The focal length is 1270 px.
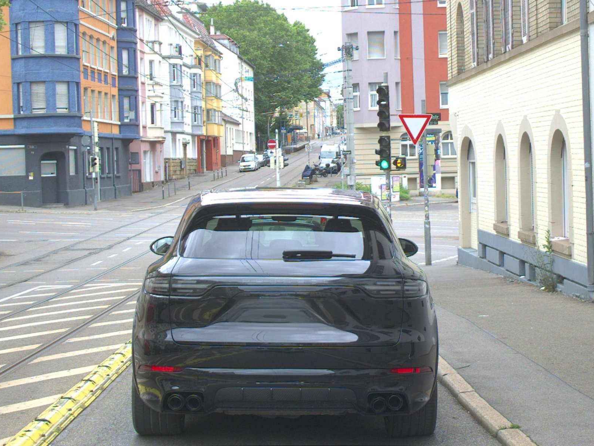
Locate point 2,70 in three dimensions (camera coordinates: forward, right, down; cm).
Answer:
(7212, -1669, -860)

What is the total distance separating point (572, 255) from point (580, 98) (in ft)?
8.15

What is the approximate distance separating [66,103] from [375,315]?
65.5 m

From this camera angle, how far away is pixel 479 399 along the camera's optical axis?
9841mm

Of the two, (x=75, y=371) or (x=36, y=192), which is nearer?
(x=75, y=371)

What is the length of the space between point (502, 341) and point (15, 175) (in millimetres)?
61648

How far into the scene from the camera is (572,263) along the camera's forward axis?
771 inches

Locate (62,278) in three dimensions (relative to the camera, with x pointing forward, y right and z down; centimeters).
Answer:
(2763, -509, 119)

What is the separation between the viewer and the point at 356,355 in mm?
7413

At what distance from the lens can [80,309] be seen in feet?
63.9

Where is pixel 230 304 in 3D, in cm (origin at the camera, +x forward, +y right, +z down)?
(748, -39, 48)

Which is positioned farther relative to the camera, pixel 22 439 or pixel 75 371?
pixel 75 371

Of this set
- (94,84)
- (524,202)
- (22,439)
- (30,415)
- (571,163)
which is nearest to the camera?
(22,439)

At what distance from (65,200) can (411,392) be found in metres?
67.5

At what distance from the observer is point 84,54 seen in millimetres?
71847

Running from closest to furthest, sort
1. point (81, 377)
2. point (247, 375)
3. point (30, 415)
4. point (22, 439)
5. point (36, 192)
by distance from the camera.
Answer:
point (247, 375) < point (22, 439) < point (30, 415) < point (81, 377) < point (36, 192)

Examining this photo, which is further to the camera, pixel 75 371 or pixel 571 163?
pixel 571 163

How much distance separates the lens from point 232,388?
739cm

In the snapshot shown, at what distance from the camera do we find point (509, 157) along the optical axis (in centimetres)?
2536

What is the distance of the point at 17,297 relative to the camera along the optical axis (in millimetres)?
22663

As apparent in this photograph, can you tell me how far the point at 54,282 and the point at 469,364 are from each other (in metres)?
16.0

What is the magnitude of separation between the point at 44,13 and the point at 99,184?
39.2 ft

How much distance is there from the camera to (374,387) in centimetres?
745
